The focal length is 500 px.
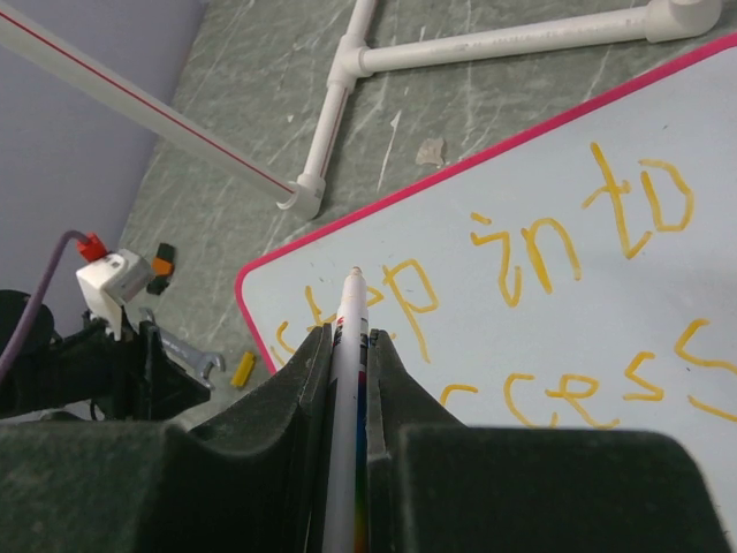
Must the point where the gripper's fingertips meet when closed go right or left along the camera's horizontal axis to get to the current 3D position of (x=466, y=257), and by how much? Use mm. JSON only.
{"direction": "right", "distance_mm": 63}

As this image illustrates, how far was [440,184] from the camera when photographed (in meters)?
0.288

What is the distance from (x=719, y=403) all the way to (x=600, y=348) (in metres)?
0.063

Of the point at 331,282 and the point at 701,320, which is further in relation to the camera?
the point at 331,282

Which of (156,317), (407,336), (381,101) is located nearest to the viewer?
(407,336)

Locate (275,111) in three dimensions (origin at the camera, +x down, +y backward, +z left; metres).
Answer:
(-0.231, -0.696, 0.130)

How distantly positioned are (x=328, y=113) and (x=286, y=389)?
544 mm

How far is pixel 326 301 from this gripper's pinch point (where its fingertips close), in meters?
0.196

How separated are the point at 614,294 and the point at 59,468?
0.912 ft

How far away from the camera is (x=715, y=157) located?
0.755 ft

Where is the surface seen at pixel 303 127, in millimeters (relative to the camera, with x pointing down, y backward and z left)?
(-195, -652, 85)

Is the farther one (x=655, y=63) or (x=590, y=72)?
(x=590, y=72)

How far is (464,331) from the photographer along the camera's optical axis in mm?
307

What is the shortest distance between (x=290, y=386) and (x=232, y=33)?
87.2cm

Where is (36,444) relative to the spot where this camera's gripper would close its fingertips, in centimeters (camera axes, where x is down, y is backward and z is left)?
(-0.7, 11.6, 1.8)

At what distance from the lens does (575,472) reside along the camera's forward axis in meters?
0.032

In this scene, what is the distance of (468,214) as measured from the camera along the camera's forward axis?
0.286m

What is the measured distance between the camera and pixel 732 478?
26.5cm

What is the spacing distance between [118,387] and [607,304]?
0.384 m

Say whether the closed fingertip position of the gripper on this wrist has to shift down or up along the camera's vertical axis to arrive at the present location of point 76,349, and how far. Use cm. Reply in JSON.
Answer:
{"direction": "down", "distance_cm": 4.0}

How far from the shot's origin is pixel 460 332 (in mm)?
308

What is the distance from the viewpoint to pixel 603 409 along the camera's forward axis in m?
0.284

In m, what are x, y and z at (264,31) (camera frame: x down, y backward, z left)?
(-0.380, -0.772, 0.162)

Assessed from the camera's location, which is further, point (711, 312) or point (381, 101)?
point (381, 101)

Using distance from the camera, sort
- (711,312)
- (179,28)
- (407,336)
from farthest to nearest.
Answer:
(179,28), (407,336), (711,312)

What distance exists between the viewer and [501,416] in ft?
1.024

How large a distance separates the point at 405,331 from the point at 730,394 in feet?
0.587
